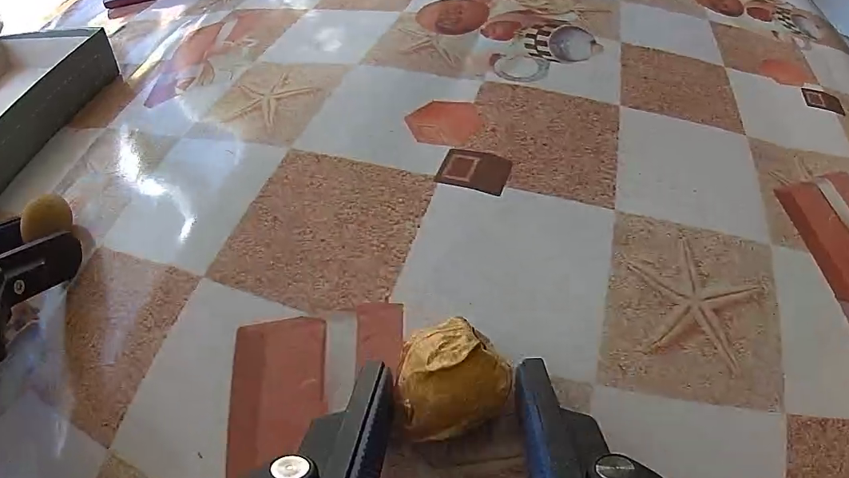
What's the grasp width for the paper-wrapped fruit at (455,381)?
26 millimeters.

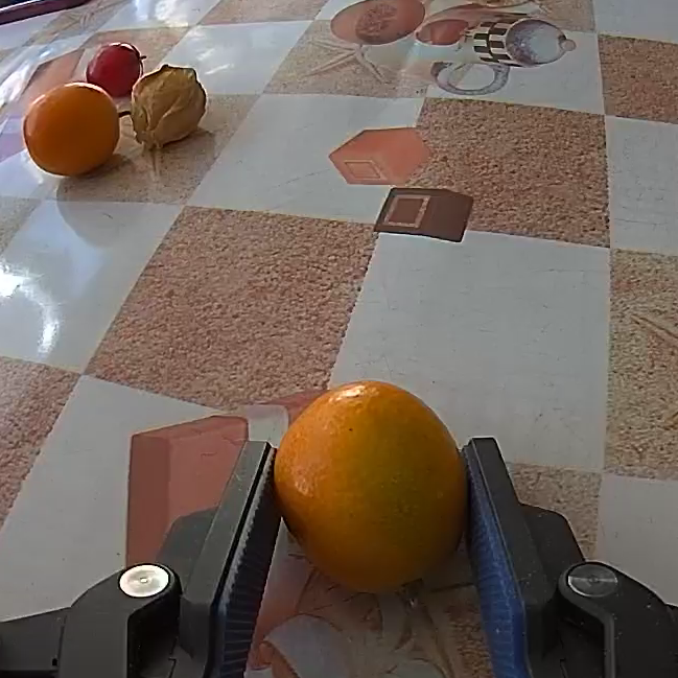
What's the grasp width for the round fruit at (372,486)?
32 millimeters.

